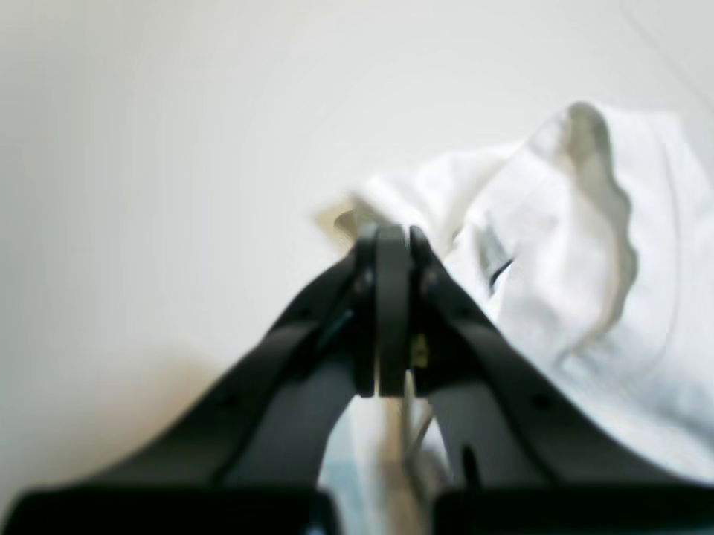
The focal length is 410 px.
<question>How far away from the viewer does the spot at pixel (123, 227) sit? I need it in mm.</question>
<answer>Around 216 mm</answer>
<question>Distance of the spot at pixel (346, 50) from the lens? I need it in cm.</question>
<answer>Around 24.7 cm</answer>
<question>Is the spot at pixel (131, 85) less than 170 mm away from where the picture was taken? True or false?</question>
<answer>False</answer>
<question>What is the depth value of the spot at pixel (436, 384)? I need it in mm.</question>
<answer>Around 93 mm</answer>
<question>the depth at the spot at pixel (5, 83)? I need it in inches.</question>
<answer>Around 9.4 in</answer>
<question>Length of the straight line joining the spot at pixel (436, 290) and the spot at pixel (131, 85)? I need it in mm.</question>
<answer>Around 235 mm</answer>
